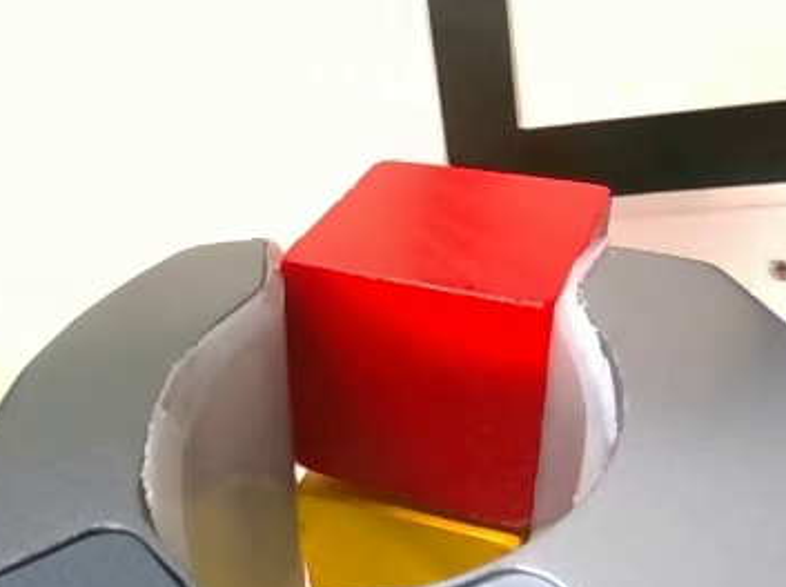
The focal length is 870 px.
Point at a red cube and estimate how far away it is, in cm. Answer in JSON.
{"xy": [457, 374], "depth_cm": 11.3}
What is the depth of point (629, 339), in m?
0.087
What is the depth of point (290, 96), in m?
0.212
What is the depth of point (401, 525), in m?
0.128
